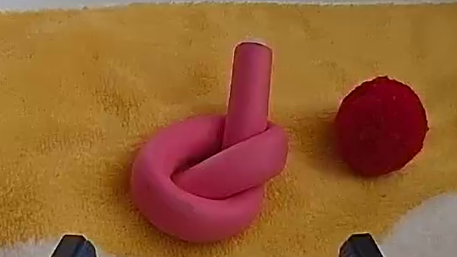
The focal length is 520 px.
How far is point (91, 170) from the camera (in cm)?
18.4
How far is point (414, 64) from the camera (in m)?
0.291
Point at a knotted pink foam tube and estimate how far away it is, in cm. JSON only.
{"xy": [197, 176], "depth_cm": 17.7}
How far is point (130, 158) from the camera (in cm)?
19.2
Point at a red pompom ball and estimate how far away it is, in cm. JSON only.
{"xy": [381, 119], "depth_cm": 20.4}
